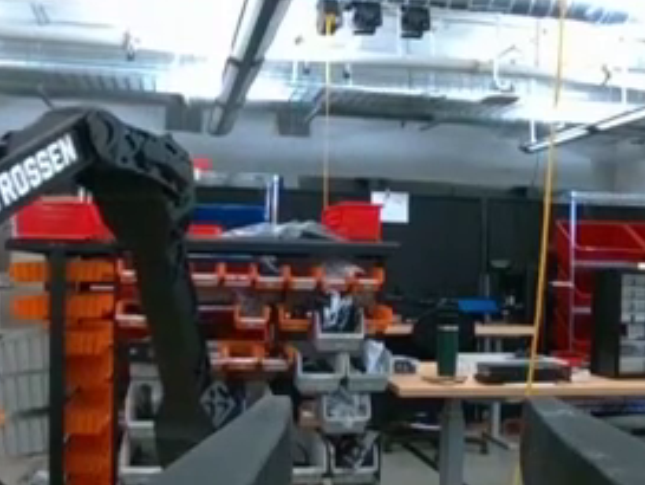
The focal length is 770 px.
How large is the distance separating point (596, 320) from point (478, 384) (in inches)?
23.82

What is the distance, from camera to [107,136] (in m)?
0.594

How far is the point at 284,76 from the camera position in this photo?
516.9 cm

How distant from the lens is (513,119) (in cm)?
535.0

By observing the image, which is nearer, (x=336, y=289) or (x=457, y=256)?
(x=336, y=289)

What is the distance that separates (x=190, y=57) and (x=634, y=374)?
3402mm

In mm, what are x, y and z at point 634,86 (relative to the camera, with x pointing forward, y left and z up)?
(5173, -2086, 1037)

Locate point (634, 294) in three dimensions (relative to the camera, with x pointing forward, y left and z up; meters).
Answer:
(2.925, -1.200, -0.202)

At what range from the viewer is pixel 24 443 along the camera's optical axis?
3.115 metres

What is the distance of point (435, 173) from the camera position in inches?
209.56

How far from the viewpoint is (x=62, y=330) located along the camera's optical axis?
2.896 meters

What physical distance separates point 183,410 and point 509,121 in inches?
196.13

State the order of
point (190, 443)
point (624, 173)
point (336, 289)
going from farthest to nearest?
1. point (624, 173)
2. point (336, 289)
3. point (190, 443)

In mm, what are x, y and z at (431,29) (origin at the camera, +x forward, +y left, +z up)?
(4958, -691, 1341)

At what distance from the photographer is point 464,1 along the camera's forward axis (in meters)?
4.346

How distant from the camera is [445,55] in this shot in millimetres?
4979

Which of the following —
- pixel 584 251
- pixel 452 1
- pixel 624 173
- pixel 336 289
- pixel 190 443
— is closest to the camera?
pixel 190 443

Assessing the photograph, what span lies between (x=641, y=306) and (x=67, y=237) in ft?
7.147

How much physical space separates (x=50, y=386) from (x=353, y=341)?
126.4 cm

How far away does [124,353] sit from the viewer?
297.3 centimetres

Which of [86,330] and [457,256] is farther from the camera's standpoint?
[457,256]

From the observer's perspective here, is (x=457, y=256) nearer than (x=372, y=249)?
No

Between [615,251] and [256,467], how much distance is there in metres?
3.618
